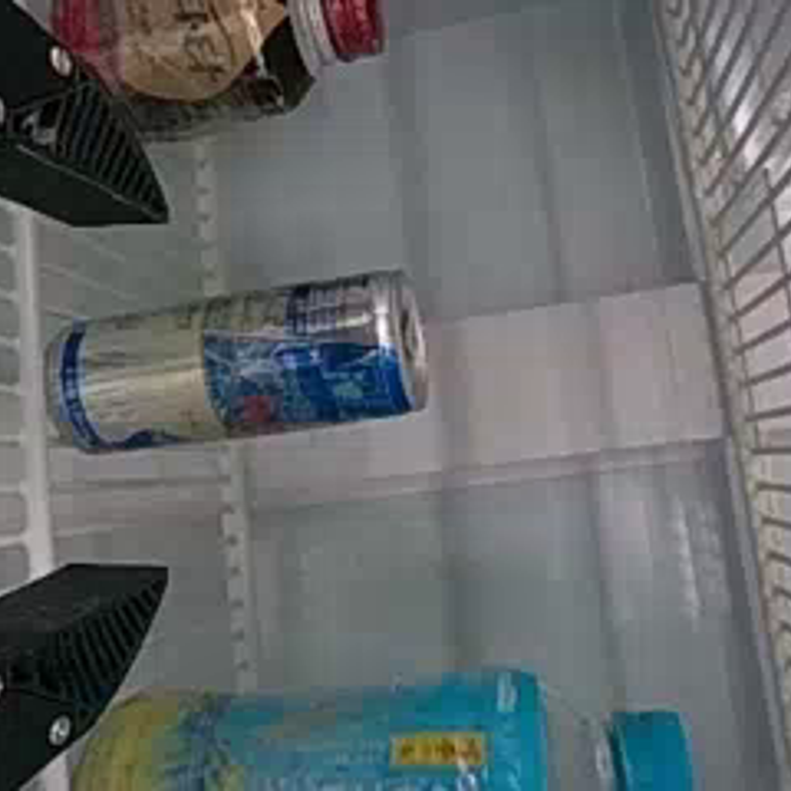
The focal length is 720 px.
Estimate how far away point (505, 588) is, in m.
0.406
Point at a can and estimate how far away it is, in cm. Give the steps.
Pixel: (298, 357)
Endpoints: (225, 298), (246, 435)
Size in the image = √((246 - 225)² + (435 - 298)²) = 139 px
Physical size ≈ 4.9 cm
Depth = focal length · physical size / size in the image = 720 · 4.9 / 139 = 25.4 cm
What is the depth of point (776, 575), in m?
0.347
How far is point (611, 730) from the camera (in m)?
0.235
